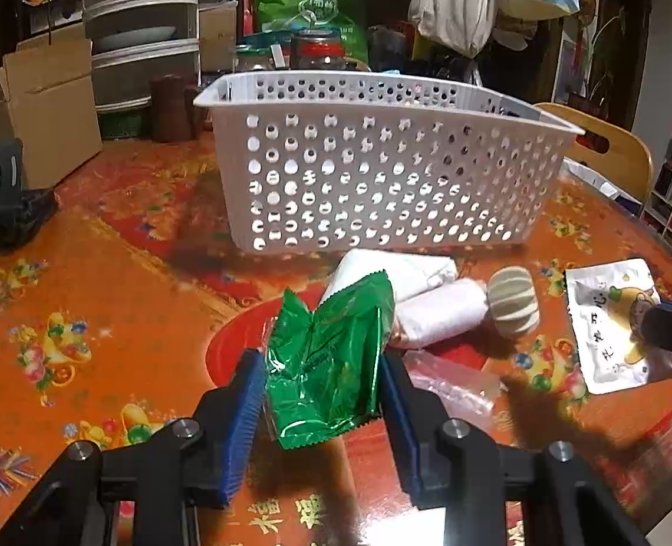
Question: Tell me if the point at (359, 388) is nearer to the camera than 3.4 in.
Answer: No.

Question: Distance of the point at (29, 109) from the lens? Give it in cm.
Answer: 29.6 cm.

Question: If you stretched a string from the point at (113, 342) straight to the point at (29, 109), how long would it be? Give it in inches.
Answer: 14.2 in.

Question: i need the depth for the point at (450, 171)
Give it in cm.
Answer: 23.5 cm.

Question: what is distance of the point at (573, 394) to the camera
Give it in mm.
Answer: 184 mm.

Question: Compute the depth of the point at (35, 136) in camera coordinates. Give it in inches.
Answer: 12.5 in.

